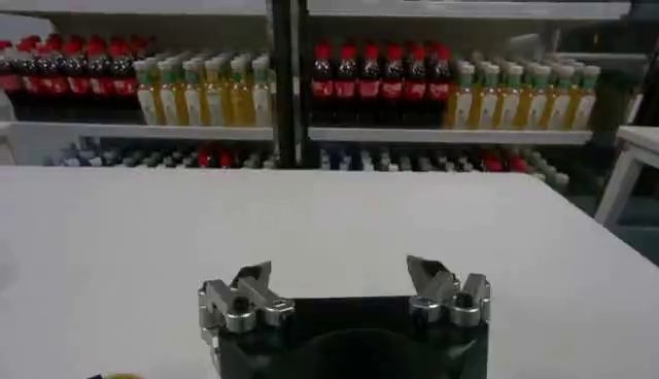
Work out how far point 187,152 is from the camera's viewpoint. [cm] The range from the camera to point 187,152 is 128.7 centimeters.
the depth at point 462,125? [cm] The estimated depth of point 462,125 from the camera is 107.2 centimeters.
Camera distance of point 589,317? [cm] From the viewpoint of this photo, point 589,317 is 31.0 centimeters away.
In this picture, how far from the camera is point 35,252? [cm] The distance from the camera to point 35,252 is 38.2 centimeters.
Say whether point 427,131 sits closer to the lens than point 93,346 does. No.
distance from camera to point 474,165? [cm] From the viewpoint of this photo, point 474,165 is 120.4 centimeters away.
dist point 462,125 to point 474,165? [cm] The real-world distance between point 462,125 and point 474,165 is approximately 19.7 centimeters.
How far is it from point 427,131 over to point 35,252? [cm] A straight line from point 427,131 to point 35,252 would be 95.4 centimeters long.
